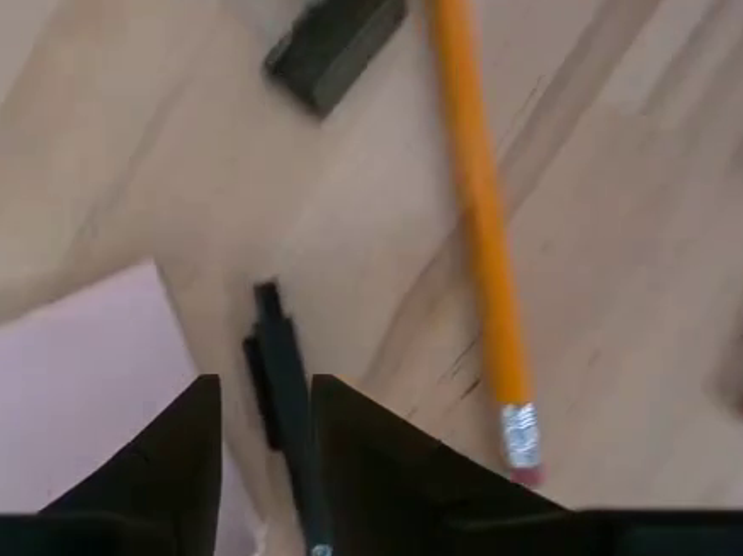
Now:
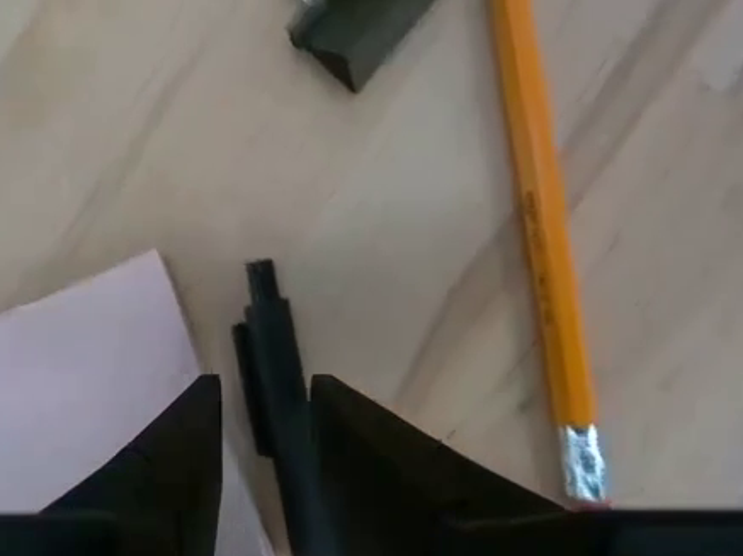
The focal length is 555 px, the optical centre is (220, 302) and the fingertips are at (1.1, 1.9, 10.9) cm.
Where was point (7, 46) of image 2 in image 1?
[13, 79]
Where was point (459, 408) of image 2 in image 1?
[418, 392]
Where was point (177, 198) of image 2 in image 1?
[167, 214]
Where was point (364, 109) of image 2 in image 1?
[330, 132]
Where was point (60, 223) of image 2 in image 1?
[64, 238]
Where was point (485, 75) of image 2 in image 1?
[434, 103]
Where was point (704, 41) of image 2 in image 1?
[618, 73]
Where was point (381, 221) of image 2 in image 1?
[345, 234]
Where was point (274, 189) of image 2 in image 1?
[252, 206]
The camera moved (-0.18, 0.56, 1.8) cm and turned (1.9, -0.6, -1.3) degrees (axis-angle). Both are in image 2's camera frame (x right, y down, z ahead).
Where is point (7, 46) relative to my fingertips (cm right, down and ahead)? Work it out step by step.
Match in image 1: (13, 79)
Lens distortion: small
Without the rotation = (13, 79) rotated by (-1.9, 0.6, 1.3) degrees = (27, 96)
Disparity in y = 96 - 46 = 50 px
Pixels from centre = 96 - 302 = -206 px
Depth = (focal length × move down - pixels from centre × move ahead) / disparity = (555 × 0.56 - (-206) × 1.8) / 50 = (310.8 - (-370.8)) / 50 = 681.6 / 50 = 13.6 cm
Right of the camera = (x - centre x) × depth / focal length = (7 - 220) × 13.6 / 555 = -5.2 cm
Down from the camera = (y - centre y) × depth / focal length = (46 - 302) × 13.6 / 555 = -6.3 cm
Offset = (right, down, depth) - fingertips = (-5.2, -6.3, 13.6) - (1.1, 1.9, 10.9) = (-6.3, -8.2, 2.7) cm
Would closing now pinch that exact spot? no
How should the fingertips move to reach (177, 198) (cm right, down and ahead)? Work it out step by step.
Match in image 1: (167, 214)
Lens distortion: small
Without the rotation = (167, 214) rotated by (-1.9, 0.6, 1.3) degrees = (175, 232)
Disparity in y = 232 - 198 = 34 px
Pixels from centre = 232 - 302 = -70 px
Depth = (focal length × move down - pixels from centre × move ahead) / disparity = (555 × 0.56 - (-70) × 1.8) / 34 = (310.8 - (-126)) / 34 = 436.8 / 34 = 12.8 cm
Right of the camera = (x - centre x) × depth / focal length = (177 - 220) × 12.8 / 555 = -1.0 cm
Down from the camera = (y - centre y) × depth / focal length = (198 - 302) × 12.8 / 555 = -2.4 cm
Offset = (right, down, depth) - fingertips = (-1.0, -2.4, 12.8) - (1.1, 1.9, 10.9) = (-2.1, -4.3, 1.9) cm
Would closing now pinch that exact spot? no
